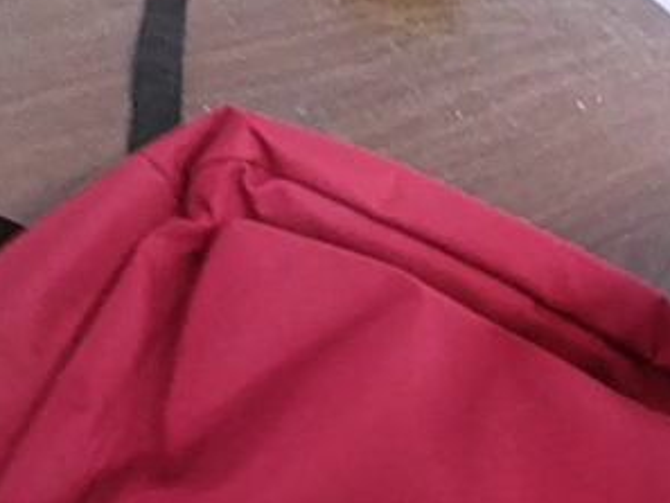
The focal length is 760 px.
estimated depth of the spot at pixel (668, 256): 0.42 m
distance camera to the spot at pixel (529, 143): 0.45 m
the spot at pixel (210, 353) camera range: 0.24 m
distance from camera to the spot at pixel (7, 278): 0.25 m
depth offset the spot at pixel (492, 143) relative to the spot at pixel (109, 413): 0.19 m
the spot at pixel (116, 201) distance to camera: 0.27 m
